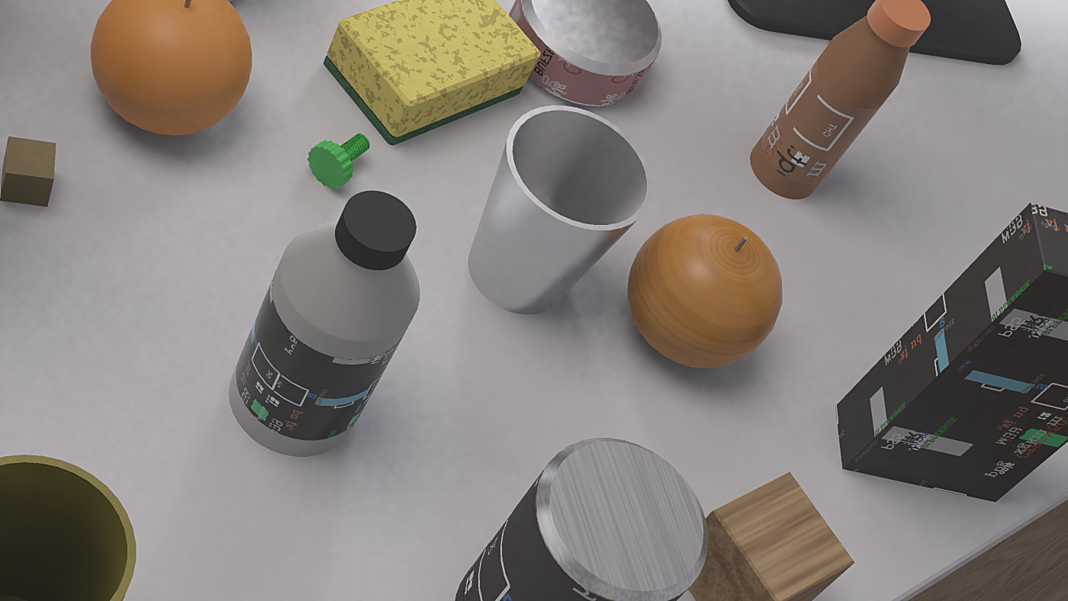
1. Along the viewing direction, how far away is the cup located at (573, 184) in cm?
approximately 85.5 cm
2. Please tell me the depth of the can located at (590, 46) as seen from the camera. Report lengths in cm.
approximately 93.6 cm
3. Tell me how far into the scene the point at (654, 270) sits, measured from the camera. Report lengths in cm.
approximately 83.6 cm
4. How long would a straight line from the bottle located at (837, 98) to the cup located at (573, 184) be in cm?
approximately 16.2 cm
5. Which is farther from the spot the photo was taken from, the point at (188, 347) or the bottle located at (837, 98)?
the bottle located at (837, 98)
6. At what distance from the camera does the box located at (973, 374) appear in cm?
approximately 80.4 cm
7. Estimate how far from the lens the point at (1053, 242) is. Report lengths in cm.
approximately 75.2 cm
